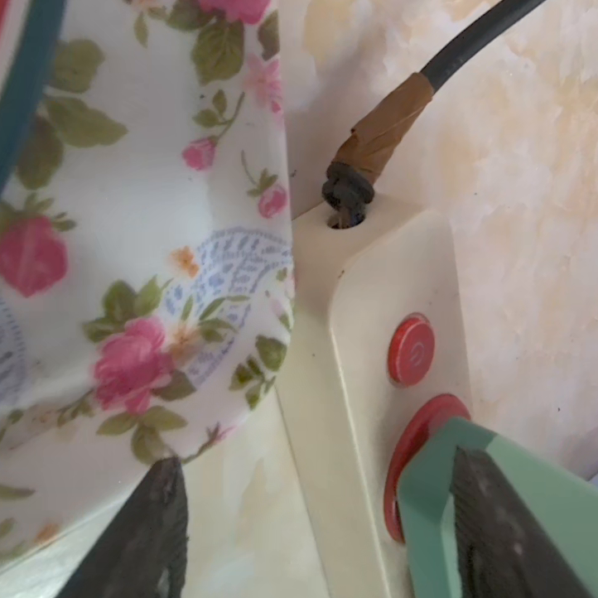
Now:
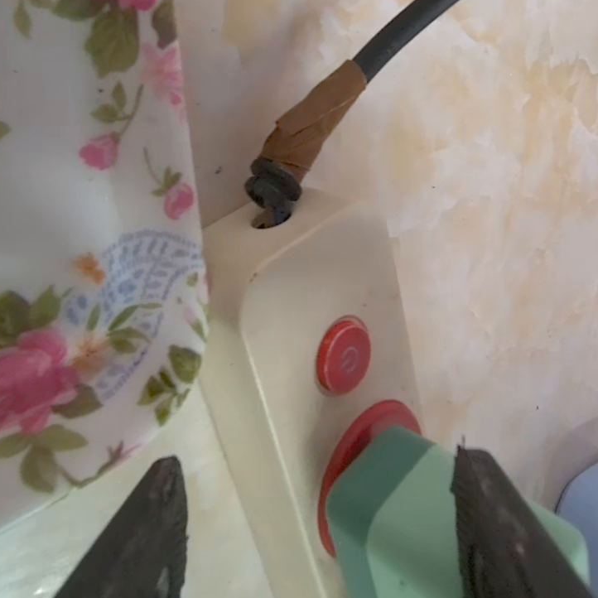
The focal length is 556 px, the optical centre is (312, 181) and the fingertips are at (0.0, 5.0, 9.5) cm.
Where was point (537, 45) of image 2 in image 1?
[571, 60]
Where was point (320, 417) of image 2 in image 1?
[390, 407]
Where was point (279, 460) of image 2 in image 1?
[354, 445]
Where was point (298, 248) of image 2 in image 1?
[381, 248]
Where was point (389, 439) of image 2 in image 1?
[451, 429]
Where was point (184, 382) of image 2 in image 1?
[271, 370]
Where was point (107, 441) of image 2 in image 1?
[204, 423]
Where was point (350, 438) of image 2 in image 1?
[414, 428]
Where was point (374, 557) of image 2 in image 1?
[447, 536]
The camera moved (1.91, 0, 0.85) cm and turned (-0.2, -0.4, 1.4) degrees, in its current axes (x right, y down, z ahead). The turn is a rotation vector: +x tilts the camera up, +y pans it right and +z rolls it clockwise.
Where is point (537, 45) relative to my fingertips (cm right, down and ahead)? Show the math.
In image 1: (571, 60)
Lens distortion: small
With the camera's turn undone = (571, 60) rotated by (0.2, 0.4, -1.4) degrees = (573, 51)
Disparity in x = 573 - 537 = 36 px
Pixels from centre = 573 - 312 = 261 px
Depth = (focal length * move right - pixels from centre * move ahead) / disparity = (556 * 1.91 - 261 * 0.85) / 36 = (1061.96 - 221.85) / 36 = 840.11 / 36 = 23.3 cm
Right of the camera: about 9.4 cm
Down from the camera: about -5.3 cm
Offset = (right, down, depth) - fingertips = (9.4, -5.3, 23.3) - (0.0, 5.0, 9.5) = (9.4, -10.3, 13.8) cm
If I closed now, would that point be between the fingertips? no
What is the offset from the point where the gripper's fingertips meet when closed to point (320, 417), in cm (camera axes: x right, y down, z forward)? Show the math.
In image 1: (390, 407)
Lens distortion: small
With the camera's turn undone = (390, 407) rotated by (0.2, 0.4, -1.4) degrees = (399, 403)
Disparity in x = 399 - 320 = 79 px
Pixels from centre = 399 - 312 = 87 px
Depth = (focal length * move right - pixels from centre * move ahead) / disparity = (556 * 1.91 - 87 * 0.85) / 79 = (1061.96 - 73.95) / 79 = 988.01 / 79 = 12.5 cm
Right of the camera: about 0.2 cm
Down from the camera: about 5.0 cm
Offset = (right, down, depth) - fingertips = (0.2, 5.0, 12.5) - (0.0, 5.0, 9.5) = (0.2, 0.0, 3.0) cm
If I closed now, would that point be between the fingertips? no
